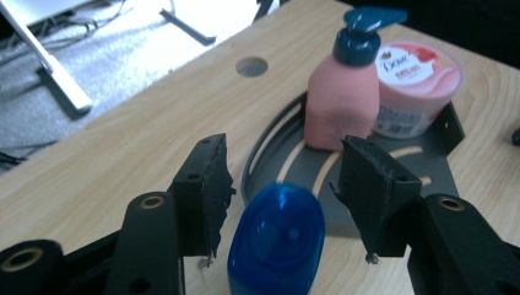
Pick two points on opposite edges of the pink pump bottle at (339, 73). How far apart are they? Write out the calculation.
Actual size ≈ 5.8 cm
Opposite edges: (318, 67), (377, 85)
Size in the image = √((377 - 318)² + (85 - 67)²) = 62 px
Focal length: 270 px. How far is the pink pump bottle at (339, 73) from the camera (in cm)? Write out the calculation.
Depth = focal length × actual size / size in the image = 270 × 5.8 / 62 = 25.3 cm
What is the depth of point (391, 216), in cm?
7.6
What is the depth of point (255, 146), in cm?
27.9
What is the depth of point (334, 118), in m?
0.260
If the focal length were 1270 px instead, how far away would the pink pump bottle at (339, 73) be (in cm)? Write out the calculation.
Depth = focal length × actual size / size in the image = 1270 × 5.8 / 62 = 118.8 cm
